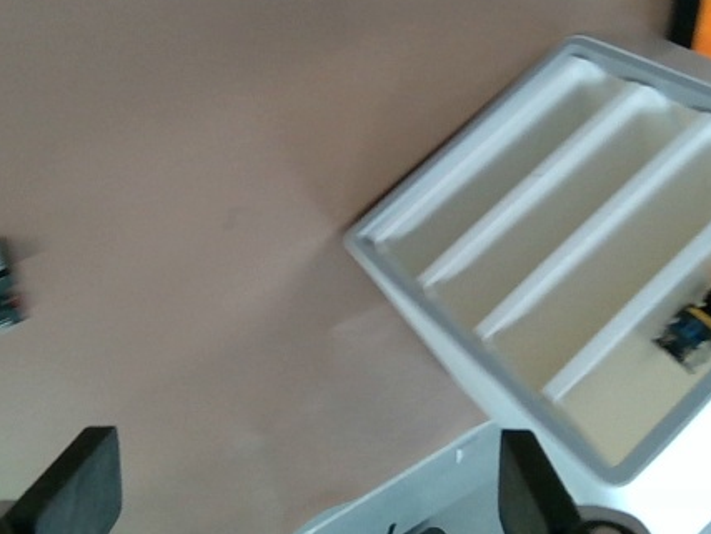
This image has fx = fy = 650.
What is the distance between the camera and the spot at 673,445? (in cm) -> Measured from the camera, the spot at 673,445 is 38.1 cm away.
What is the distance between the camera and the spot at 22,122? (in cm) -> Measured from the camera, the spot at 22,122 is 37.3 cm away.
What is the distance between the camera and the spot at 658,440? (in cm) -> Measured from the camera, the spot at 658,440 is 37.6 cm away.
